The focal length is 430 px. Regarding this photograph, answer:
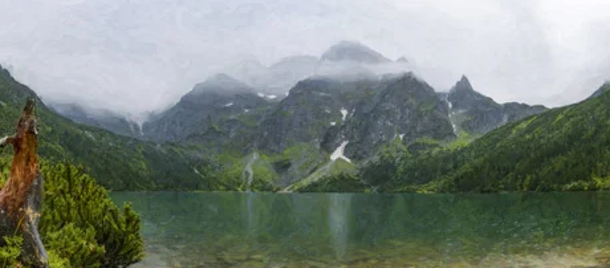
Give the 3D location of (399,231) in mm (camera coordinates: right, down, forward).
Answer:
(13393, 13719, 59769)

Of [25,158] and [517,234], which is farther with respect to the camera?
[517,234]

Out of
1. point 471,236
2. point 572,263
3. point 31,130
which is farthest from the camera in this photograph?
point 471,236

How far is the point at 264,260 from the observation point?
1495 inches

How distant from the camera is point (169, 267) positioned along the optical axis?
112 feet

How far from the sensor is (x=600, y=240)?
41328 mm

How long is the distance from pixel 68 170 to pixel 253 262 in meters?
21.0

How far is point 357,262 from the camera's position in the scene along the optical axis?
3754 centimetres

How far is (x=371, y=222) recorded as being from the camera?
254 ft

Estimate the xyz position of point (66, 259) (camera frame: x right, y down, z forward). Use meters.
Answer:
(-7.45, 3.93, 13.55)

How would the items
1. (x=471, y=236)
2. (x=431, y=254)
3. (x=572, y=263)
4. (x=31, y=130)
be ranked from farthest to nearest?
(x=471, y=236) → (x=431, y=254) → (x=572, y=263) → (x=31, y=130)

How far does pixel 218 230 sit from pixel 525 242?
40.2 metres

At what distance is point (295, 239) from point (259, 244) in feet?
22.1

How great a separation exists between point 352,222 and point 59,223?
66614mm

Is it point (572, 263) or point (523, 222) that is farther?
point (523, 222)

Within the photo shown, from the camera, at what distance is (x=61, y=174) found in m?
19.4

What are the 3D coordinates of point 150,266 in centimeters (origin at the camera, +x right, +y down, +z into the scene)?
(-1231, 1054, 3438)

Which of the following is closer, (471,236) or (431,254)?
(431,254)

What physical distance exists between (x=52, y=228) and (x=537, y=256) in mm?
36221

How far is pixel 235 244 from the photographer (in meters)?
47.3

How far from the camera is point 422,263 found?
117 feet

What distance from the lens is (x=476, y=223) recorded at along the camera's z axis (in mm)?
66993

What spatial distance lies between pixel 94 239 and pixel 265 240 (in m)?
35.2
